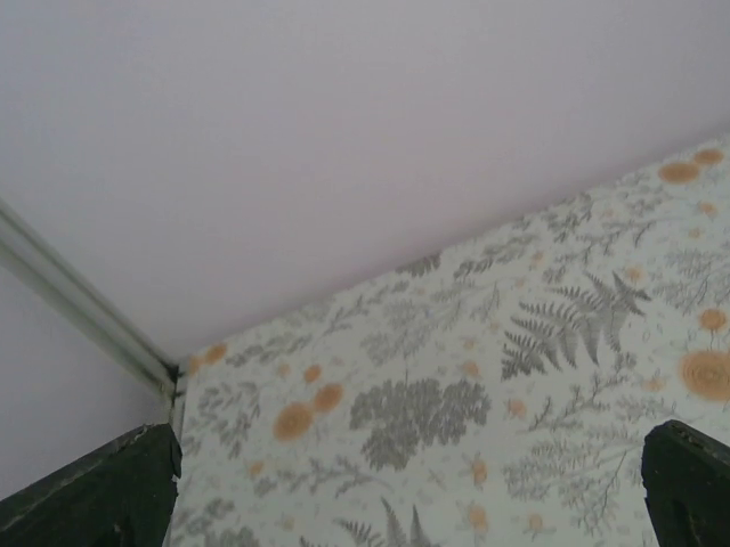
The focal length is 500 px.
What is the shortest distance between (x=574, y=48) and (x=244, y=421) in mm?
488

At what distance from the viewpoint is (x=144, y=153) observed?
18.02 inches

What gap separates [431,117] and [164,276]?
32.8 cm

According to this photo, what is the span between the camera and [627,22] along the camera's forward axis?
0.45 m

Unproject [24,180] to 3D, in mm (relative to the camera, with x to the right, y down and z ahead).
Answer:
(-301, -83, 456)

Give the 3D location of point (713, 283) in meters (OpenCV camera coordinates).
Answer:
(0.311, 0.009, 0.417)

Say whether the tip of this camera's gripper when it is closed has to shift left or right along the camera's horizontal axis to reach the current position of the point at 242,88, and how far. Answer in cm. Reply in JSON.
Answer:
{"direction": "left", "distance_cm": 11.4}

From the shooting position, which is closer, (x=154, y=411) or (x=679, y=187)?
(x=679, y=187)

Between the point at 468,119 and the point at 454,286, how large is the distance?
0.17 meters

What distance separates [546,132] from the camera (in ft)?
1.69

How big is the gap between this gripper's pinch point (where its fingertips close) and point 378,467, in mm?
344

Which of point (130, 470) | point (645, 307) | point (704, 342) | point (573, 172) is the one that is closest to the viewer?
point (130, 470)

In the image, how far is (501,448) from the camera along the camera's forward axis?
1.267 feet

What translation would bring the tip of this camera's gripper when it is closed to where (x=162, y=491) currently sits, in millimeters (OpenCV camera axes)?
(-45, 6, -2)

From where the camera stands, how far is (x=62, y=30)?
0.39m

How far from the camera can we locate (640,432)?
35.4 cm

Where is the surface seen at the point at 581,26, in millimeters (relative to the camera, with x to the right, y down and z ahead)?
(203, -232, 447)

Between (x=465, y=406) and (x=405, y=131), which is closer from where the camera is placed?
(x=465, y=406)

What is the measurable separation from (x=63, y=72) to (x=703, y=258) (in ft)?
1.89

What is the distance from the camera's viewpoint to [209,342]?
0.62 metres

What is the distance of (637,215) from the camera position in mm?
505

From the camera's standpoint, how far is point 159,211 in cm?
49.8

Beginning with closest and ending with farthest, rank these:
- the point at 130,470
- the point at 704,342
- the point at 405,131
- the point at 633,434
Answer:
the point at 130,470
the point at 633,434
the point at 704,342
the point at 405,131

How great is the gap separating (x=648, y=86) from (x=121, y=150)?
0.53 meters

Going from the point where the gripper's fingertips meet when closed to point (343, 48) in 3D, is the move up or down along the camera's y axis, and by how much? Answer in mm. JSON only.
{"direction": "up", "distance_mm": 229}

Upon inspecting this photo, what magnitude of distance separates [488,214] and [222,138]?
0.30m
